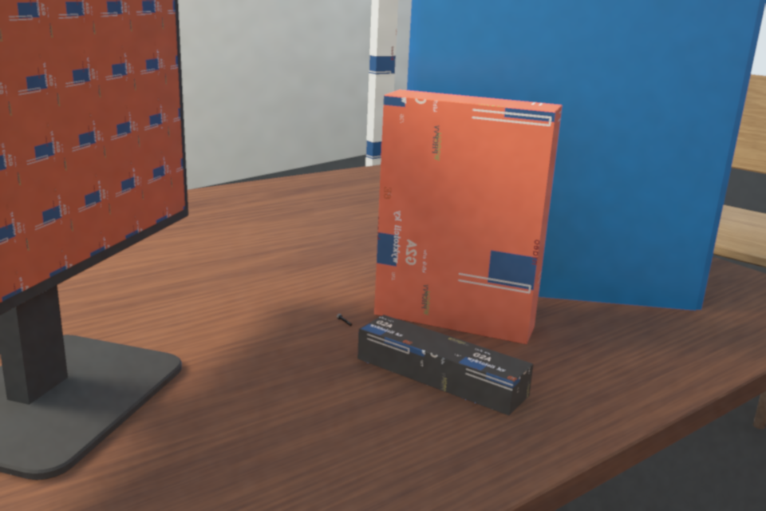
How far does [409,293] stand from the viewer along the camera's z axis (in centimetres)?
91.3

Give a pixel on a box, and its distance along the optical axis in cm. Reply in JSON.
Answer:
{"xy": [463, 211], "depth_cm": 85.5}

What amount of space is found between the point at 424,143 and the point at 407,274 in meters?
0.163

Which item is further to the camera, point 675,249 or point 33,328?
point 675,249

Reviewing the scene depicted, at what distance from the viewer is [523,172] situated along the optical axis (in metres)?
0.817

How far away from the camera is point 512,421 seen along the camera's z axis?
721 mm

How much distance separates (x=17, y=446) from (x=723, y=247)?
1.724m

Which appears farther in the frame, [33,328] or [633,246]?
[633,246]

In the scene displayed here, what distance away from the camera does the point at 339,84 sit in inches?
176.11

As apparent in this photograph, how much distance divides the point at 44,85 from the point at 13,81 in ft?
0.120

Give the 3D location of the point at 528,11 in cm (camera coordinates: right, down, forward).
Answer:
(17.6, -29.5, 89.6)

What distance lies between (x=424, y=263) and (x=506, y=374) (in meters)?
0.208

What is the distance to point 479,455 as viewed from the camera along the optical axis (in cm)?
66.7

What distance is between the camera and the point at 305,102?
4301mm

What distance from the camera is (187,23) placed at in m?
3.589

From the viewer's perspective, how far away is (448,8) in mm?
906

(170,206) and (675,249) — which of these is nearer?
(170,206)

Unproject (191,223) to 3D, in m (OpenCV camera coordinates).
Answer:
(-0.325, -0.055, 1.255)
